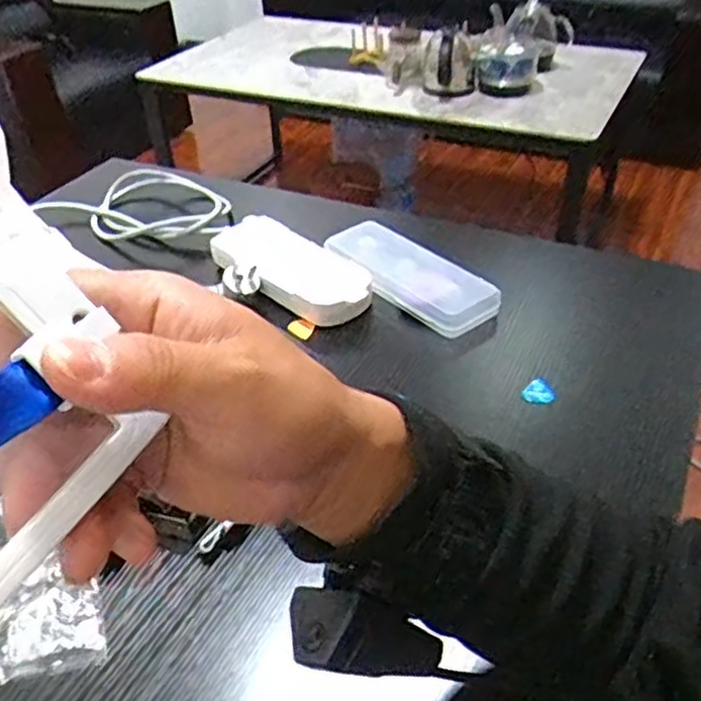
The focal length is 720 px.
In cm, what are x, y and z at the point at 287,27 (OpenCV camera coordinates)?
(-19.7, -100.9, 224.4)

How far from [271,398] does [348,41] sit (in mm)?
2136

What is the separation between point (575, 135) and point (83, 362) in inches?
66.60

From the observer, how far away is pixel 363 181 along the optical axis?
7.590 ft

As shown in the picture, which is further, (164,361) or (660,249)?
(660,249)

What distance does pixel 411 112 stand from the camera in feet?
5.738

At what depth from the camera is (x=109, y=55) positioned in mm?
2596

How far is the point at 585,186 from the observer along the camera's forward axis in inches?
97.58

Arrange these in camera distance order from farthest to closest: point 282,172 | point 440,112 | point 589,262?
1. point 282,172
2. point 440,112
3. point 589,262

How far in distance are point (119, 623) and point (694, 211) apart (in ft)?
7.875

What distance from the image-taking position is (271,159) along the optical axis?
8.929ft

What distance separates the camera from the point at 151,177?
87.7 centimetres

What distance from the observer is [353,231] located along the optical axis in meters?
0.751

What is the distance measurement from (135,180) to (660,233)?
1934 millimetres

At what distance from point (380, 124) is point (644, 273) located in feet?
4.728

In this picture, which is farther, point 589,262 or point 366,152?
point 366,152

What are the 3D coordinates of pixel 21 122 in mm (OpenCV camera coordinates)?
(-980, -679, 2139)

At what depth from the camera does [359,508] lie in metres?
0.267

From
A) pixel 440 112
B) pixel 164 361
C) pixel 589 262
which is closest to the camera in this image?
pixel 164 361

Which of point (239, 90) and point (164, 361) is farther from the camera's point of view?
point (239, 90)

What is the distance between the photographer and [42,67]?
6.694ft

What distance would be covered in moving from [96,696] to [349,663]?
20.2cm

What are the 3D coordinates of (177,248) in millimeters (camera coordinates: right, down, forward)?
(-192, -112, 793)
